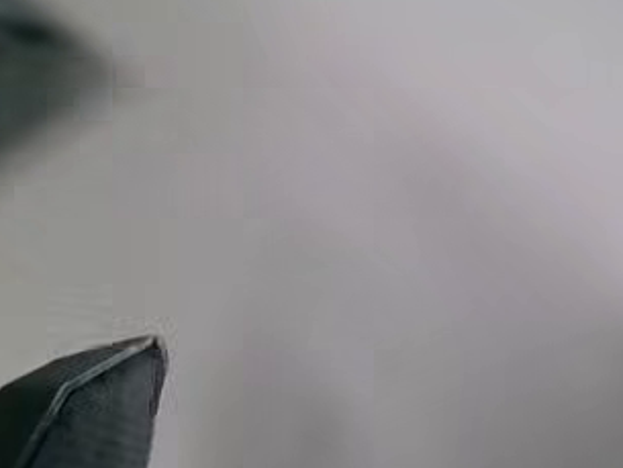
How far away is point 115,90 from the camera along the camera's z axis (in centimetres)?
20.6

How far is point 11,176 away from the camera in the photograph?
0.187 metres

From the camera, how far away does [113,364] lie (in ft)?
0.281

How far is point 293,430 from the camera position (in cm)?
15.5

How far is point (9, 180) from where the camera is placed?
18.6cm

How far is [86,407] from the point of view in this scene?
7.7 centimetres

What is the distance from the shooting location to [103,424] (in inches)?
3.19

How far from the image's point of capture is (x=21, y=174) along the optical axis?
0.188 m
